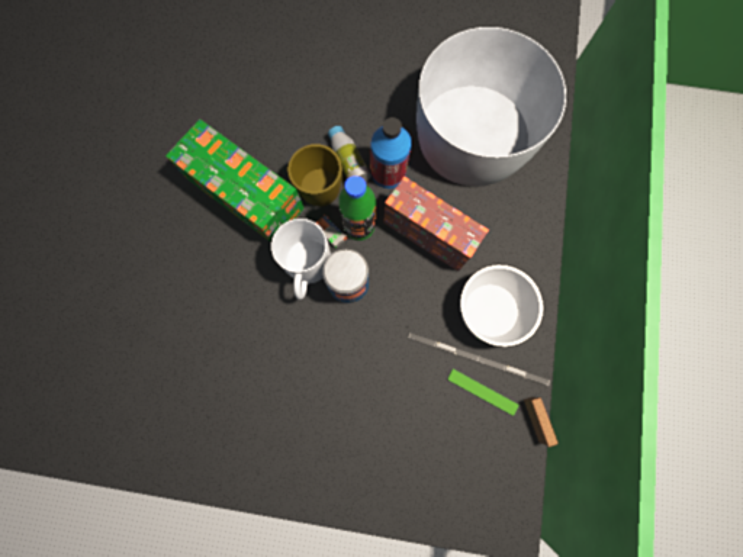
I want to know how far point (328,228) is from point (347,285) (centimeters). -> 16
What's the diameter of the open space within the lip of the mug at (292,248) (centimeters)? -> 9
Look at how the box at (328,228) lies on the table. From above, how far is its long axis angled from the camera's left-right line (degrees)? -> 46
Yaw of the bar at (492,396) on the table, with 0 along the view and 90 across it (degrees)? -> 61
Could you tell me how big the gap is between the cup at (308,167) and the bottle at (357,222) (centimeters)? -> 3
